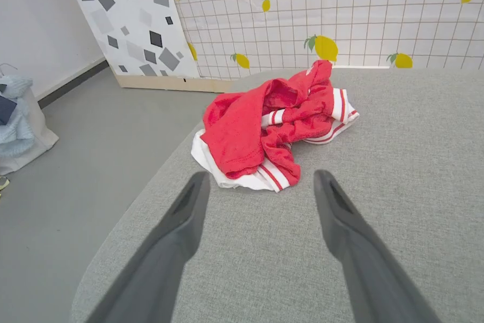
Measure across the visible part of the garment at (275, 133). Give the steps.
True size ≈ 19.8 cm
Edge pixels: (197, 161), (352, 107)
Apparent size = √((352 - 197)² + (161 - 107)²) = 164 px
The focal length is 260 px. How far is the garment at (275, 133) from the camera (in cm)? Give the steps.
Distance = focal length · true size / apparent size = 260 · 19.8 / 164 = 31.4 cm
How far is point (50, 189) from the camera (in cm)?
99.0
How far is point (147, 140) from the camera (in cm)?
110.4
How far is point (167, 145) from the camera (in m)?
1.039
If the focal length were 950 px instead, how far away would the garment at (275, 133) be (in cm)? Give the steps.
Distance = focal length · true size / apparent size = 950 · 19.8 / 164 = 114.7 cm
